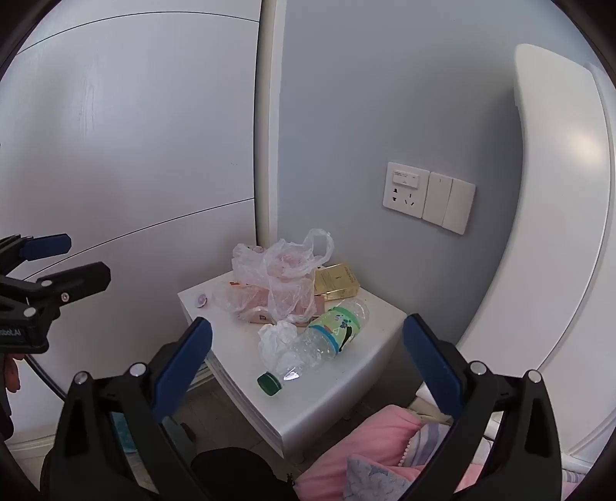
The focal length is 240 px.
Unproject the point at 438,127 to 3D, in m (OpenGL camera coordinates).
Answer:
(0.216, 0.212, -0.304)

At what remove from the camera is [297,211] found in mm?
639

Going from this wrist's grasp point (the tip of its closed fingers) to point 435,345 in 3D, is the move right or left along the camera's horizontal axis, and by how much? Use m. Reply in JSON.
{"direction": "right", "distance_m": 0.047}

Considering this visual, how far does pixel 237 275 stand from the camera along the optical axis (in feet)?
1.533

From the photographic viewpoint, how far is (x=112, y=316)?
48.9cm

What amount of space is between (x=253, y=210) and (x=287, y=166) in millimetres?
193

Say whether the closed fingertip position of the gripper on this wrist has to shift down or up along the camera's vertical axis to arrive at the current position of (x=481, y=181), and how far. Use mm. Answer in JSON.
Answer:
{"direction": "up", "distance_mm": 154}

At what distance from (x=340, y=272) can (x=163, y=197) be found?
1.553 ft

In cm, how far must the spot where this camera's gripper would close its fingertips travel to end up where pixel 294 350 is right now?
24.7

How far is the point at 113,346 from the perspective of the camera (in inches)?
19.94

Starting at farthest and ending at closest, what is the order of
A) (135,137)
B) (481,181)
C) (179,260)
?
(179,260), (135,137), (481,181)

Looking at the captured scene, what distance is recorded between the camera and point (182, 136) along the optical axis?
469 millimetres

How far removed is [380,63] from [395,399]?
0.835m

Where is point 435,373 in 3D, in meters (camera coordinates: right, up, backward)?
(0.047, -0.043, -0.070)

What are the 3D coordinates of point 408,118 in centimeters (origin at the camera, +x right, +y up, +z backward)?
(17.7, 24.1, -33.5)

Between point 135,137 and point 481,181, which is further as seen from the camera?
point 135,137

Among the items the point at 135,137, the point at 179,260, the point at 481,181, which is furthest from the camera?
the point at 179,260

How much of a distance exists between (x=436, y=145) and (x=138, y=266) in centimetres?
72.8

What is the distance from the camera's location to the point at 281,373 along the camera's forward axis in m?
0.311

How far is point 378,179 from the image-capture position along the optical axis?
42.9 cm

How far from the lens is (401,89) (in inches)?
12.53

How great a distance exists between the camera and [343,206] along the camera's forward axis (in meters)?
0.517

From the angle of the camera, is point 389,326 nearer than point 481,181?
No

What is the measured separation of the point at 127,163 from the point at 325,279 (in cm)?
53.7

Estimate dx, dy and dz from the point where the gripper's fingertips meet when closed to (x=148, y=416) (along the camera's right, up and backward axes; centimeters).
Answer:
(-4.3, -0.6, 8.9)

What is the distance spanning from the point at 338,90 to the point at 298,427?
2.023 ft

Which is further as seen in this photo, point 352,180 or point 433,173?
point 352,180
